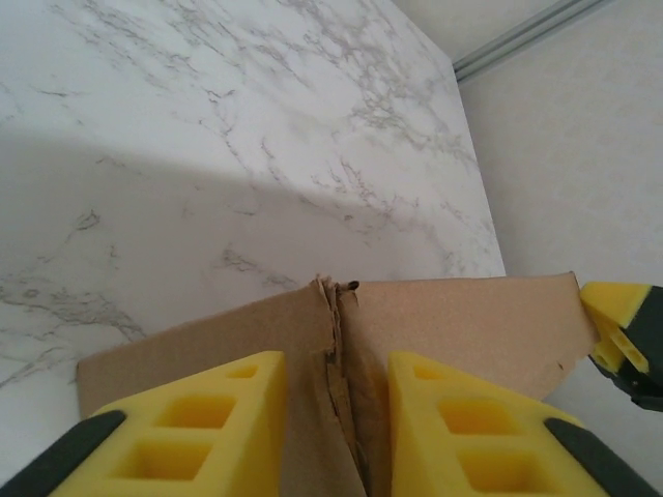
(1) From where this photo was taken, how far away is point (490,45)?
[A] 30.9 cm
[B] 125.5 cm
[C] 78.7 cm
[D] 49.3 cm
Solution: [C] 78.7 cm
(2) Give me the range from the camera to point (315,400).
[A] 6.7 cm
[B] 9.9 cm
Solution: [B] 9.9 cm
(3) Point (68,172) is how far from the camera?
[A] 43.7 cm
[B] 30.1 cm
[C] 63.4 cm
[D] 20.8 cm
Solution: [D] 20.8 cm
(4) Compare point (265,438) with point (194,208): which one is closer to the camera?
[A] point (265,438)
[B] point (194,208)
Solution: [A] point (265,438)
